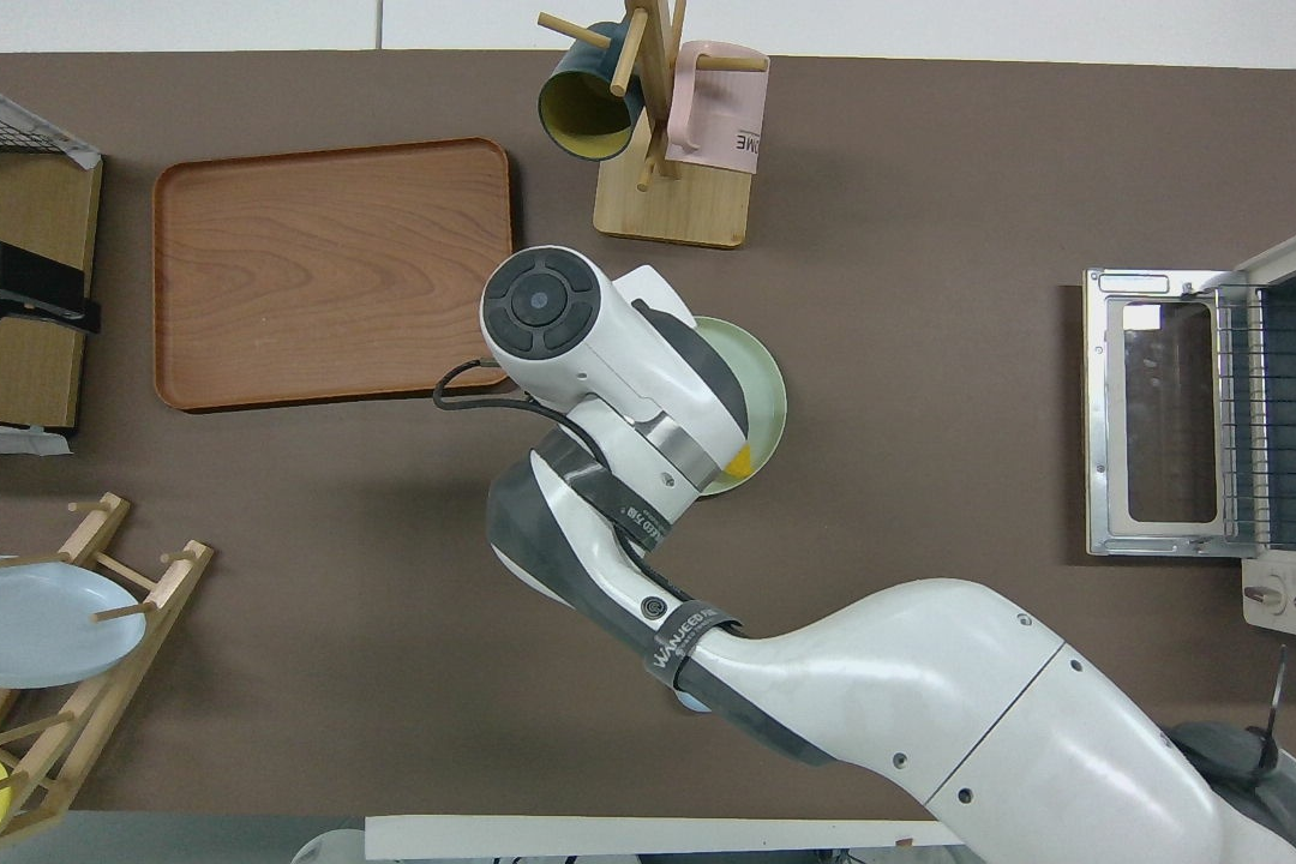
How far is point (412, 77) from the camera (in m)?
0.882
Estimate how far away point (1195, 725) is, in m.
0.449
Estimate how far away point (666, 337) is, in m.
0.504
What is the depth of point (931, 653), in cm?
39.5
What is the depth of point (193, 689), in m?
0.817
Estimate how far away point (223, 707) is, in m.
0.817
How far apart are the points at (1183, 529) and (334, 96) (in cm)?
98.5
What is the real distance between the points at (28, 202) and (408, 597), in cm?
56.9
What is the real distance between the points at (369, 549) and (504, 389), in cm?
21.2
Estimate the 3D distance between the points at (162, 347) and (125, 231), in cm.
14.2
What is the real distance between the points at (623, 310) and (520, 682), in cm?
49.7
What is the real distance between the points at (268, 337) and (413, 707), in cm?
40.7
